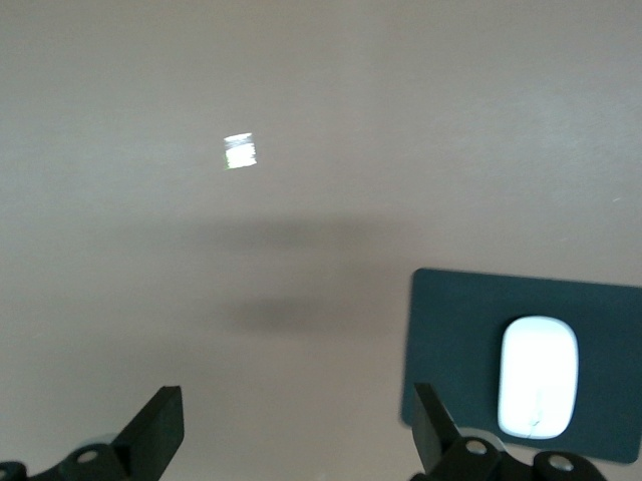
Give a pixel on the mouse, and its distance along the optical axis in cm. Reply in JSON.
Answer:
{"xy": [540, 377], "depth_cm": 33.8}

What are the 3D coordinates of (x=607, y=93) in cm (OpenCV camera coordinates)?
(22.0, -11.7, 29.9)

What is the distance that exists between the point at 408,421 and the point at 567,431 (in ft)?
0.468

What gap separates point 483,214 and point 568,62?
0.133 meters

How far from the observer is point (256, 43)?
35.0 centimetres

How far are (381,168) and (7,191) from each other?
425 millimetres

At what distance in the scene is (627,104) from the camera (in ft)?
0.975

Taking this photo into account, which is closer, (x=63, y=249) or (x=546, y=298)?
(x=546, y=298)

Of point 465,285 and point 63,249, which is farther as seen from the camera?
point 63,249

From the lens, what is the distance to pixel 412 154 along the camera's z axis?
0.338 meters

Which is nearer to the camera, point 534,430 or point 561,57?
point 561,57

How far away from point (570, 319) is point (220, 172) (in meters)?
0.347

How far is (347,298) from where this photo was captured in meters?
0.375

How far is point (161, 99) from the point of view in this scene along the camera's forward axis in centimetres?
38.0

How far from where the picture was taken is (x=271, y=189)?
0.372 metres

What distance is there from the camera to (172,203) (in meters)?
0.398

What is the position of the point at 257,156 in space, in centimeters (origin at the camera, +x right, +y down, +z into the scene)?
(-6.4, -8.4, 36.9)

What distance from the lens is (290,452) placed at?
1.385 ft
